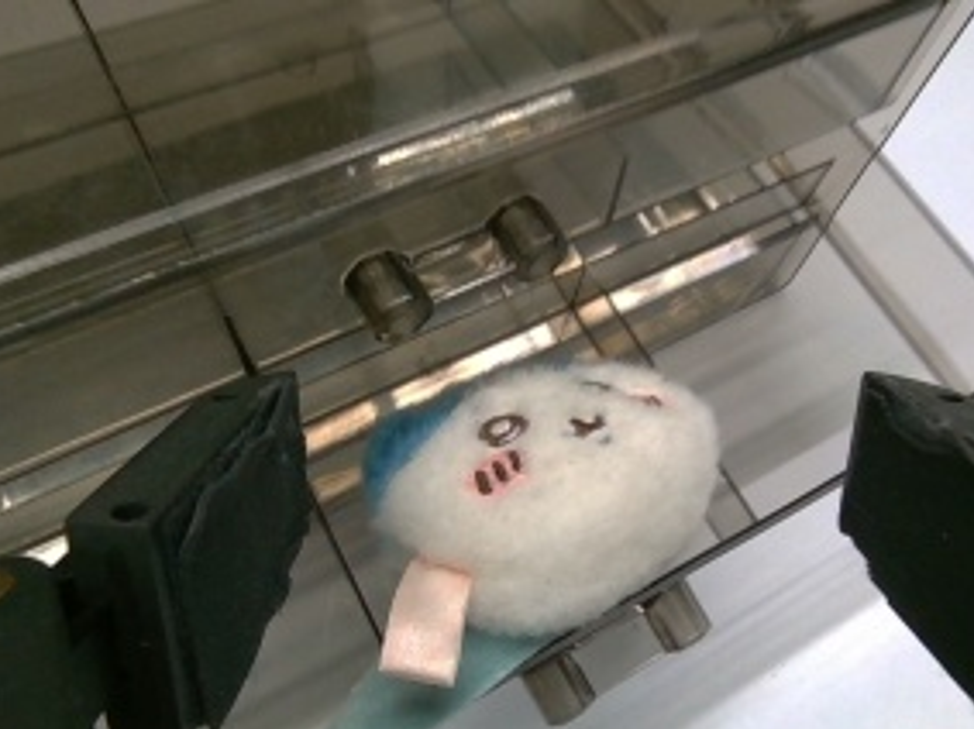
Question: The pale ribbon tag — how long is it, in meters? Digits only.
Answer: 0.017

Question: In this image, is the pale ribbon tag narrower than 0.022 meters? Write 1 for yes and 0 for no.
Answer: 1

